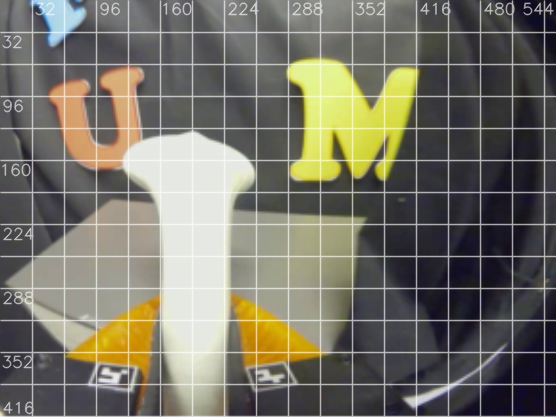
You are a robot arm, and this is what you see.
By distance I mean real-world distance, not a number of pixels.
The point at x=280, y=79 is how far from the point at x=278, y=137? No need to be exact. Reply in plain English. The real-world distance between the point at x=278, y=137 and the point at x=280, y=79 is approximately 14 cm.
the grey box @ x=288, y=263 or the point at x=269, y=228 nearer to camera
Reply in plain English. Depth-wise, of the grey box @ x=288, y=263 and the point at x=269, y=228, the nearer is the grey box @ x=288, y=263.
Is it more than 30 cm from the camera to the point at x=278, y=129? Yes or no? yes
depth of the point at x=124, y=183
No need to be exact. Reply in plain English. The distance from the camera to the point at x=124, y=183 is 54 cm.
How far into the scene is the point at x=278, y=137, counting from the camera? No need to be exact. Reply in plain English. The distance from the camera to the point at x=278, y=137 is 53 cm.
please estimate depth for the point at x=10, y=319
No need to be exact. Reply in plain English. The distance from the camera to the point at x=10, y=319 comes out to 38 cm.
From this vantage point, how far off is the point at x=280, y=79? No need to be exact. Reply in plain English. Judging by eye, the point at x=280, y=79 is 47 cm from the camera.
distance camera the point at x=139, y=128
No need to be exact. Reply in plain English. In camera coordinates, the point at x=139, y=128 has a depth of 48 cm.
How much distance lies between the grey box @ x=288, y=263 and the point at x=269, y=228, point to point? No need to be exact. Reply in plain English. The real-world distance between the grey box @ x=288, y=263 and the point at x=269, y=228 is approximately 9 cm.
